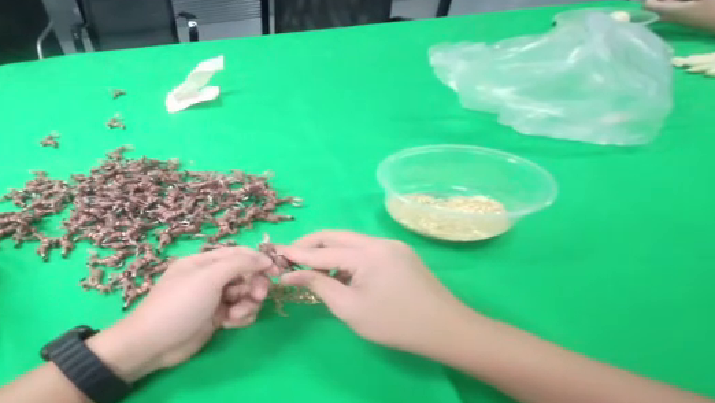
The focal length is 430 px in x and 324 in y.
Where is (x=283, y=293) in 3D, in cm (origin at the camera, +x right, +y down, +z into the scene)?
(-6.2, 10.5, 37.1)

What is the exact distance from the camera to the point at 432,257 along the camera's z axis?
0.429 m

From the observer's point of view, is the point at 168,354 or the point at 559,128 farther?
the point at 559,128

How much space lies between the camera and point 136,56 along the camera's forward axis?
2.906ft

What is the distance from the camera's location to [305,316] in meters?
0.349

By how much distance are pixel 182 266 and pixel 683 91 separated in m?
0.790

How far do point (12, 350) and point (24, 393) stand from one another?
0.349 feet

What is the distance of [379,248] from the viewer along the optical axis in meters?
0.306

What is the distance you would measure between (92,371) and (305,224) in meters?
0.270

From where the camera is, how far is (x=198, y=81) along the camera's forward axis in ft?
2.315

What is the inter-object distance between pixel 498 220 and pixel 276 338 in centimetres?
25.6

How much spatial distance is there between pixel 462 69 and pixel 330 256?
1.426 ft

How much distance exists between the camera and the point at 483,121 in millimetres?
690

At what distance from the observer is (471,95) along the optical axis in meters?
0.644

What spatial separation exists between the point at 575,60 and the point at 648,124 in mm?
139

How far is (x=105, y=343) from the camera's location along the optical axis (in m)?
0.235

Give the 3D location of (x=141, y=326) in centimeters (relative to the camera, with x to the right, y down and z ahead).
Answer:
(-13.4, 10.8, 24.8)

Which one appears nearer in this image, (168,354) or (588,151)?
(168,354)

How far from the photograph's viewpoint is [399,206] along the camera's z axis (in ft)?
1.497

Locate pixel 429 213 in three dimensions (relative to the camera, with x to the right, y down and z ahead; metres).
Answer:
(0.060, 0.016, 0.455)
